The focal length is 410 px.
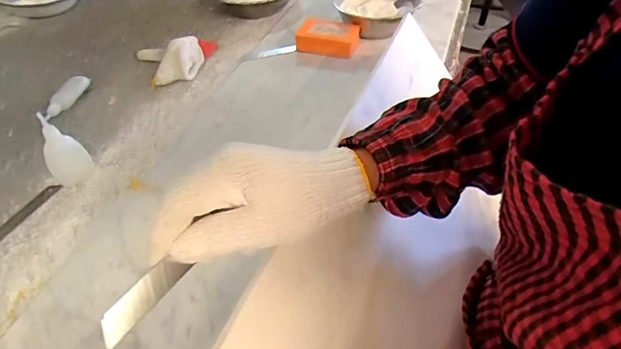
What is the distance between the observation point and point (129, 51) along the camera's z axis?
716 millimetres

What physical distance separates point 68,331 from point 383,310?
284 millimetres

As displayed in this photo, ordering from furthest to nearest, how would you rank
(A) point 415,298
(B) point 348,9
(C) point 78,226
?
1. (B) point 348,9
2. (C) point 78,226
3. (A) point 415,298

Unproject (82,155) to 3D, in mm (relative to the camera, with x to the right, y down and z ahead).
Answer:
(-274, -23, 488)

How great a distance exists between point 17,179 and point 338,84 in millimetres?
446

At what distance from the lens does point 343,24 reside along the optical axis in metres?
0.67

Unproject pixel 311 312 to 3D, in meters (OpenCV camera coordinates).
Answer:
(0.001, 0.101, 0.302)

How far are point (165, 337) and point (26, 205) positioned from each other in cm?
26.4

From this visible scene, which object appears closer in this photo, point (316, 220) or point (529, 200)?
point (529, 200)

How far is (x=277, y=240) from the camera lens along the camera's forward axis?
255 mm

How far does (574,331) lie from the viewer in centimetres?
19.6

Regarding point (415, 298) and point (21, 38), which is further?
point (21, 38)

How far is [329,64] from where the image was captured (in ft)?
2.10

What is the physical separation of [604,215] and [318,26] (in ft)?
1.86

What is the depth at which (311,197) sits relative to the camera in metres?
0.25

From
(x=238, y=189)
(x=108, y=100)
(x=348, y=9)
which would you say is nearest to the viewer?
(x=238, y=189)

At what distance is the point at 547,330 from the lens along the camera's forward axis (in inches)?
8.52

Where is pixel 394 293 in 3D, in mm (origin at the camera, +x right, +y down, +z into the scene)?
(78, 110, 384)

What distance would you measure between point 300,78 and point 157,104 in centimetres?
22.0

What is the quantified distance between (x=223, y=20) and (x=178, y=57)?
0.19m

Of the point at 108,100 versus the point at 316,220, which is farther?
the point at 108,100

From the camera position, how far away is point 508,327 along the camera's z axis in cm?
26.7

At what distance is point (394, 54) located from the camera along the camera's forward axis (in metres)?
0.50
